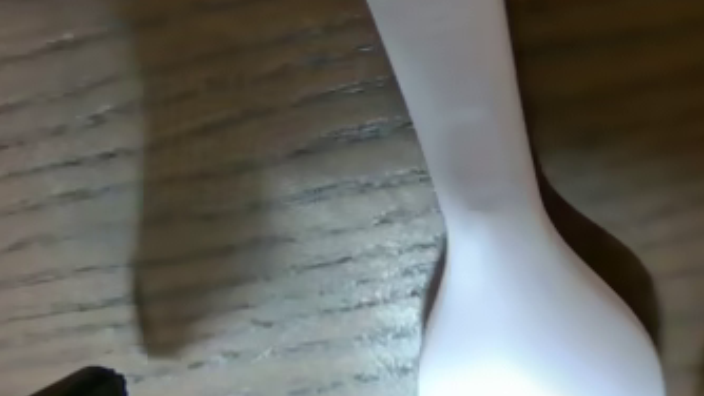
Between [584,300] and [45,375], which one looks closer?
[584,300]

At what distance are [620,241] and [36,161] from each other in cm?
7.8

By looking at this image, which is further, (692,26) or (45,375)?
(45,375)

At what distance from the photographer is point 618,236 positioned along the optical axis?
87 millimetres

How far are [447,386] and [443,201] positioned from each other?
2.8 cm

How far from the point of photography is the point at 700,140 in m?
0.079

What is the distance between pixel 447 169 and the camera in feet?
0.274

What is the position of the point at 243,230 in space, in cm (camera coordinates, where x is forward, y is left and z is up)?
(9.5, 1.4, -0.4)

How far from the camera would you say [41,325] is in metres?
0.108

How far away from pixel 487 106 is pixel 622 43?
0.055 ft

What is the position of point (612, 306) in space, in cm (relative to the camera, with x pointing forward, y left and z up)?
(8.9, -3.5, -1.5)

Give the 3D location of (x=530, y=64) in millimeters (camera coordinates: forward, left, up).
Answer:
(78, -21, 16)

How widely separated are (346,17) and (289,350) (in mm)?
51

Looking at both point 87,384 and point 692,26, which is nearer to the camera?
point 692,26

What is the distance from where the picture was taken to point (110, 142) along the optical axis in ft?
0.298

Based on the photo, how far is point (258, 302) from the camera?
0.100 metres

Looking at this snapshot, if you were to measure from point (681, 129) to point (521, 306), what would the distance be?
3.0 centimetres

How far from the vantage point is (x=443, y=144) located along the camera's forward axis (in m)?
0.082

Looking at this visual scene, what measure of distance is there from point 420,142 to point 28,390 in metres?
0.078

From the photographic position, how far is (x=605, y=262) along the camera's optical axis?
0.089m

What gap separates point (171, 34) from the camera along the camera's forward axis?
82mm
